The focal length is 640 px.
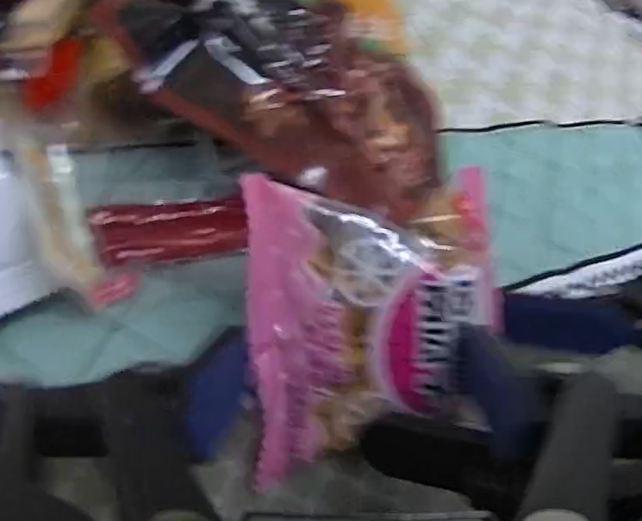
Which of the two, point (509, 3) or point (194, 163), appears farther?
point (509, 3)

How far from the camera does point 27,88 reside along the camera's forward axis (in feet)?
0.618

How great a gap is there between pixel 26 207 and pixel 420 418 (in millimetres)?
110

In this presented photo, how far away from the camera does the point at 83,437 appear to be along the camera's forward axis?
9.2 cm

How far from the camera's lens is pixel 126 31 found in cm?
16.4

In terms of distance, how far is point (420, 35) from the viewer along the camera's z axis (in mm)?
326

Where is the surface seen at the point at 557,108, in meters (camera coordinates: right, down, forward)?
(0.133, -0.084, 0.337)

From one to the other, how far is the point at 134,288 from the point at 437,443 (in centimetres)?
9.6

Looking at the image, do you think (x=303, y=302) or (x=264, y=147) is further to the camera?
(x=264, y=147)

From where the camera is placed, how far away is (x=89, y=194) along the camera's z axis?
0.621ft

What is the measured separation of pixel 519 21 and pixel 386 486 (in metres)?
0.333

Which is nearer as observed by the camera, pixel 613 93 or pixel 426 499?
pixel 426 499

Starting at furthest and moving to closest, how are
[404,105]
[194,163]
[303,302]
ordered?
[404,105]
[194,163]
[303,302]

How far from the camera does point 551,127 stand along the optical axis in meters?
0.323

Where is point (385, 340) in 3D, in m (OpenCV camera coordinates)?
(0.015, 0.019, 0.150)

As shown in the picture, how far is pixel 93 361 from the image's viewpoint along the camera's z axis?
0.161 meters

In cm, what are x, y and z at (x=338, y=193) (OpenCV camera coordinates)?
(0.5, -2.1, 19.9)

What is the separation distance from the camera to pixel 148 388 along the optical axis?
0.096 m

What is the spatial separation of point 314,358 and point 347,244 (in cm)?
2.8

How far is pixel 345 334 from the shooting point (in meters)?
0.151

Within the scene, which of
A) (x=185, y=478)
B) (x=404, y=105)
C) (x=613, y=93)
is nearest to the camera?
(x=185, y=478)

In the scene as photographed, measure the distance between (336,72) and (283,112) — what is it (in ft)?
0.113

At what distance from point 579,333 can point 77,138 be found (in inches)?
6.72
